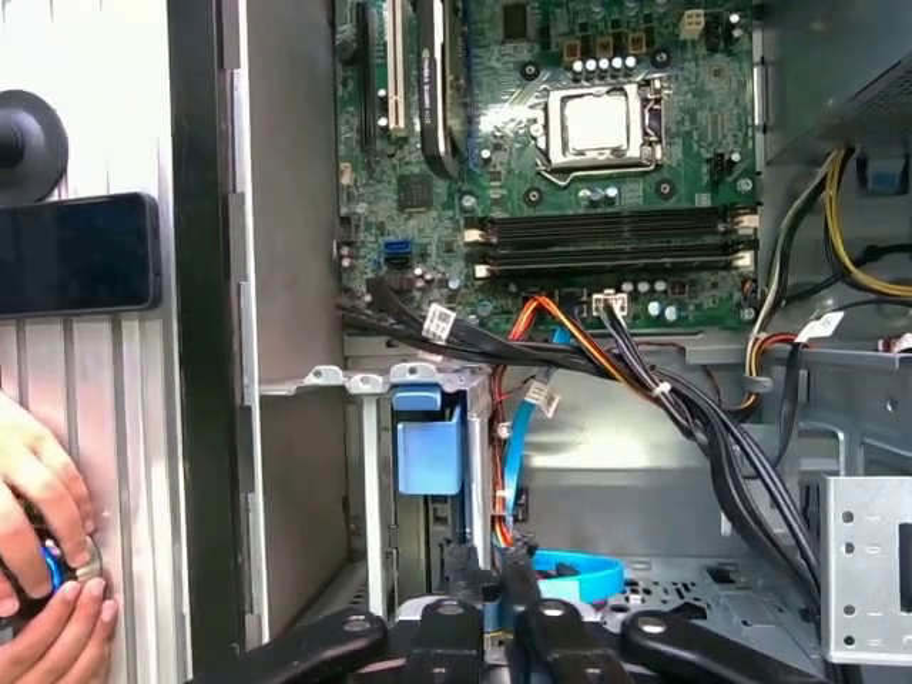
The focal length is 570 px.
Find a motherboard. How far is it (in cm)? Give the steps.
Location: (556, 148)
Edge pixels: (339, 166), (755, 166)
Apparent size = 755 - 339 = 416 px
Actual size ≈ 24.3 cm
Distance = focal length · actual size / apparent size = 570 · 24.3 / 416 = 33.3 cm
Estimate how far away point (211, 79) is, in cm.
19.4
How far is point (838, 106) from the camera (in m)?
0.244
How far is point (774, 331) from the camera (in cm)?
32.1
